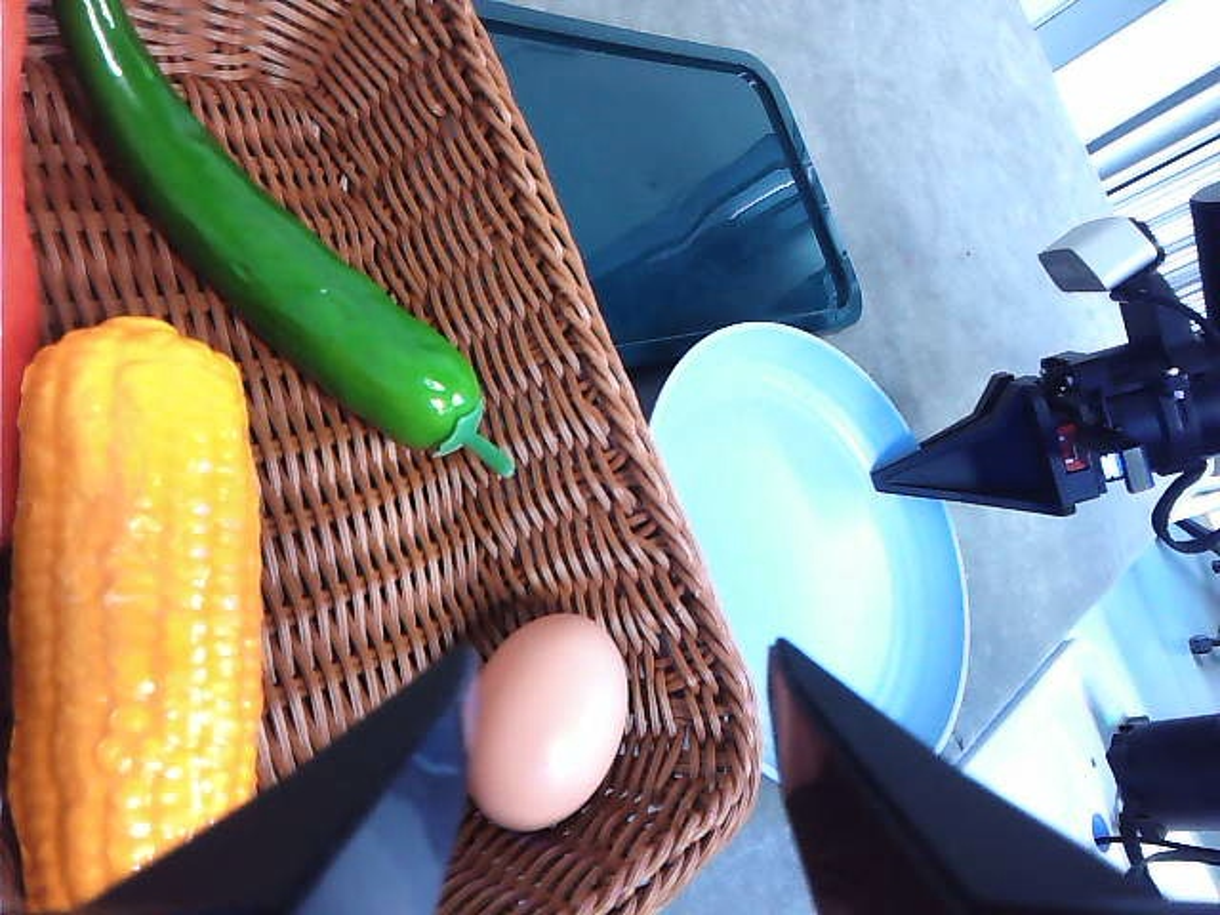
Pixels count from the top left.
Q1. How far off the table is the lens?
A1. It's 24.7 centimeters up.

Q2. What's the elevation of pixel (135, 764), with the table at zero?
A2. It's 5.5 centimeters up.

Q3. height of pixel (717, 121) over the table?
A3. It's 0.0 centimeters up.

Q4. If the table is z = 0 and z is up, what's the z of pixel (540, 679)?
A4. Its height is 4.6 centimeters.

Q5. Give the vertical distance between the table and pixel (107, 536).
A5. It's 5.8 centimeters up.

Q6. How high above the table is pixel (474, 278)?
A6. Its height is 3.9 centimeters.

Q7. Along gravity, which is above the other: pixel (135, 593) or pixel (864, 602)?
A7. Pixel (135, 593) is higher.

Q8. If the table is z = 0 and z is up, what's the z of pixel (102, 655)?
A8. It's 5.6 centimeters up.

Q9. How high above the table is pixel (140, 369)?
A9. Its height is 6.0 centimeters.

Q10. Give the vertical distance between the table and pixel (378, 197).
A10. Its height is 1.7 centimeters.

